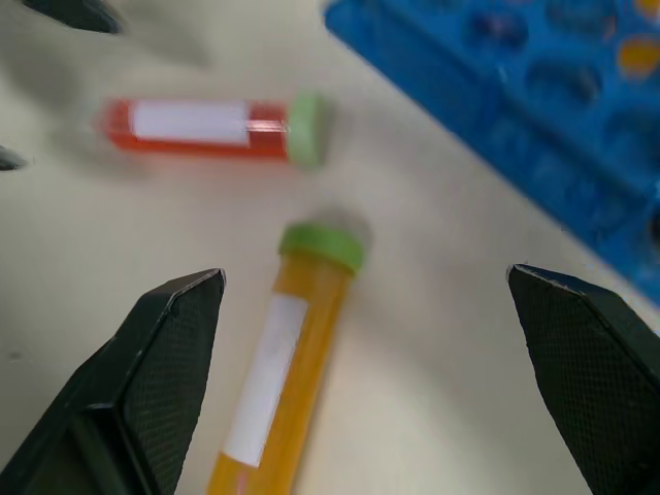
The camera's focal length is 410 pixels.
distance from camera to the surface at column 161, row 468, in millimetres? A rough figure will do.
64 millimeters
The surface at column 329, row 121 or the surface at column 406, row 477, farther from camera?
the surface at column 329, row 121
How far apart, point to point, are the surface at column 406, row 477 and the surface at column 416, row 439, in millimetres? A rough figure will do.
14 millimeters
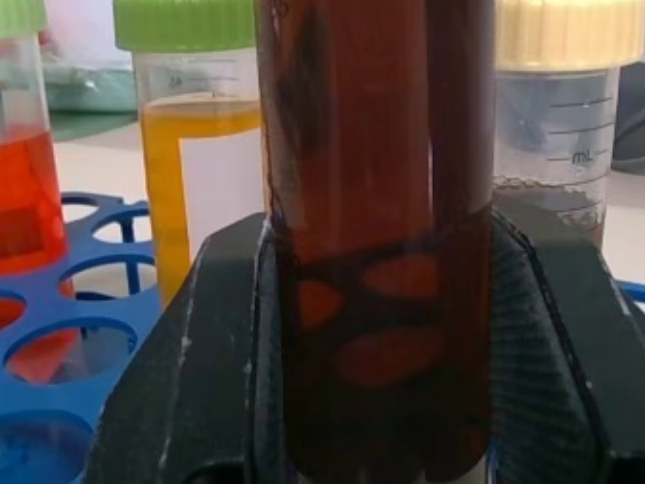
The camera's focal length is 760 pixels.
distance from camera to the surface at column 83, row 318, in millimetres? A rough figure will do.
181 millimeters
The surface at column 263, row 232 or the surface at column 60, row 316, farther from camera?
the surface at column 60, row 316
How far apart, point to point, are the surface at column 171, row 46 and the surface at column 60, row 316, in millimetres? A rough figure will do.
71 millimeters
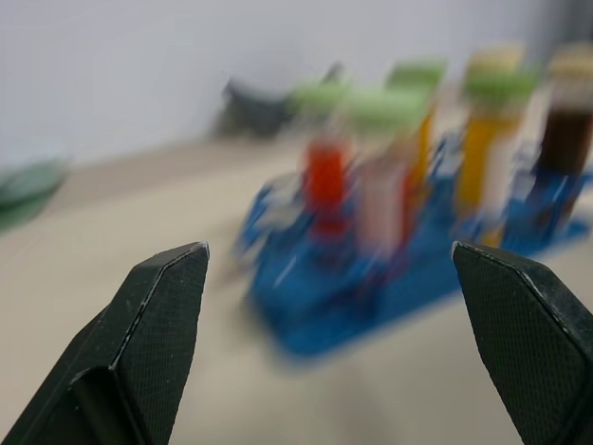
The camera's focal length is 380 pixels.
distance from camera to the surface at column 363, row 189, in millimetres? A rough figure will do.
183 millimeters
The surface at column 434, row 167 or the surface at column 10, row 220, farther from camera?
the surface at column 10, row 220
How far apart, point to point, are the surface at column 163, row 391 and the surface at column 374, row 114, in millimetres? A rough figure will do.
137 millimeters
